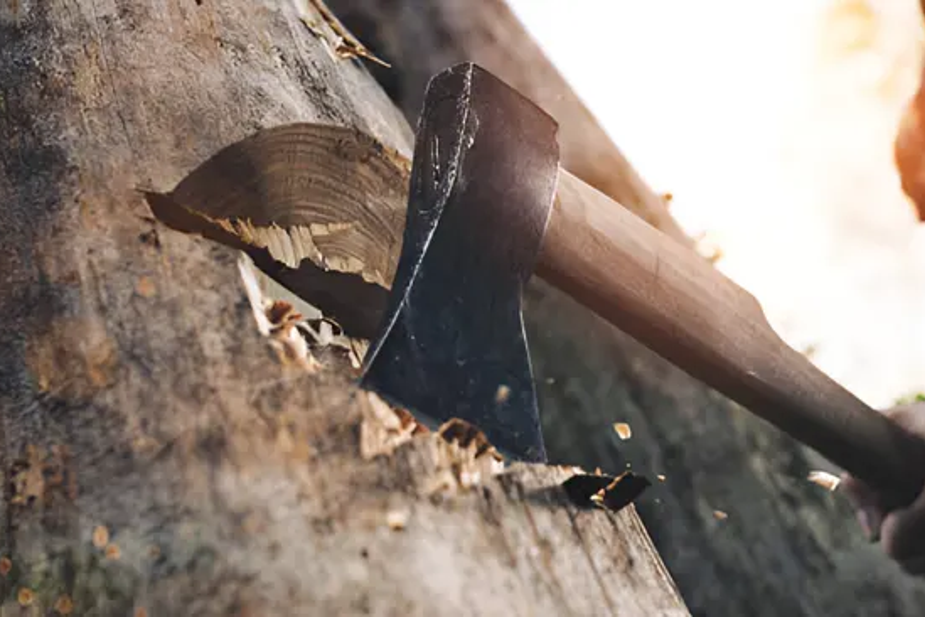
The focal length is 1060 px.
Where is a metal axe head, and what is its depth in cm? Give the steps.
Position in the image: (470, 262)
Edge pixels: (457, 417), (484, 73)
Size in pixels = sqrt((484 - 457)**2 + (417 - 73)**2) = 345 px
Actual size ~ 15.4 cm
Distance from the camera = focal length * actual size / size in pixels = 1060 * 15.4 / 345 = 47.3 cm
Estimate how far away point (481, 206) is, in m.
0.483
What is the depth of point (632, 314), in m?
0.565
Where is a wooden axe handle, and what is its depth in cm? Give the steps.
Position in the image: (718, 336)
Edge pixels: (553, 214), (920, 488)
Size in pixels = sqrt((920 - 553)**2 + (488 - 214)**2) = 458 px
Actual size ~ 25.9 cm
Distance from the camera = focal length * actual size / size in pixels = 1060 * 25.9 / 458 = 59.9 cm
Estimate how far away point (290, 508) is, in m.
0.362
